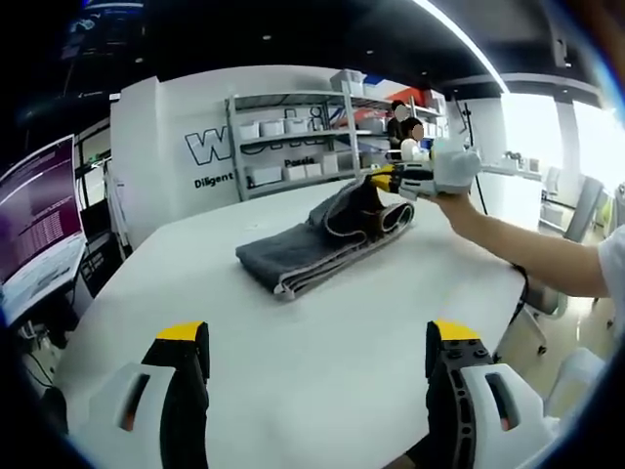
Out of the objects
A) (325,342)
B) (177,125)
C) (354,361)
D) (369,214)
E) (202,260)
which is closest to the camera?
(354,361)

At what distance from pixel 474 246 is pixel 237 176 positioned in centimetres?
269.3

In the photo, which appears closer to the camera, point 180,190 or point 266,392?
point 266,392

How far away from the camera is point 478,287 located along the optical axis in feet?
0.641

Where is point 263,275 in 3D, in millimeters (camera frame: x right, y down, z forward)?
(-72, 55, 269)

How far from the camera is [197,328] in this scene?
0.088 m

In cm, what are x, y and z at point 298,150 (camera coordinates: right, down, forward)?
(-27.0, -124.1, 290.9)

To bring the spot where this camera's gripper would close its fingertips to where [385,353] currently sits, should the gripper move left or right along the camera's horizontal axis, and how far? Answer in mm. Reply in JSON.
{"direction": "right", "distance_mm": 63}

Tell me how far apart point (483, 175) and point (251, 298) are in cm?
167.5

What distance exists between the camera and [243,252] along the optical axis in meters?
0.330

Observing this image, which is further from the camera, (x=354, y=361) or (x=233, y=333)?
(x=233, y=333)

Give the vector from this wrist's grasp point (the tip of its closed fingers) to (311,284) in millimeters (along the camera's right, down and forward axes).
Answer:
(-5, 18, 151)

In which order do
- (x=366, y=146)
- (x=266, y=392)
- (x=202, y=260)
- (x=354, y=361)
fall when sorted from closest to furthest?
(x=266, y=392) < (x=354, y=361) < (x=202, y=260) < (x=366, y=146)

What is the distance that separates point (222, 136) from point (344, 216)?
8.875ft

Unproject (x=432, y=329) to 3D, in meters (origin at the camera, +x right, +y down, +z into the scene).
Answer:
(0.064, 0.053, 0.093)

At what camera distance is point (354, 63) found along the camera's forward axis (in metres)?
2.658

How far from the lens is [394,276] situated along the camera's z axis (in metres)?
0.263

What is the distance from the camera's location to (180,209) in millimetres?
2307

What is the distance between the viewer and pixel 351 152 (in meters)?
2.942

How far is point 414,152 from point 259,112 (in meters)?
2.235

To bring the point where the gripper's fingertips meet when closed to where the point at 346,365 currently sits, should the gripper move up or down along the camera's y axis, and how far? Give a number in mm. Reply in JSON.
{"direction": "down", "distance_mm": 61}

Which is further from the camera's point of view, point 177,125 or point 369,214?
point 177,125

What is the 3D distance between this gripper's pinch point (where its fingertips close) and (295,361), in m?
0.074

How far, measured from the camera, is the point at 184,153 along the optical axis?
84.69 inches

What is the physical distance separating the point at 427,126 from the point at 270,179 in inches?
138.79

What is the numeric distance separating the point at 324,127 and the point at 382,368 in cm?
337.6

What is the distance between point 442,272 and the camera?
24.5 cm
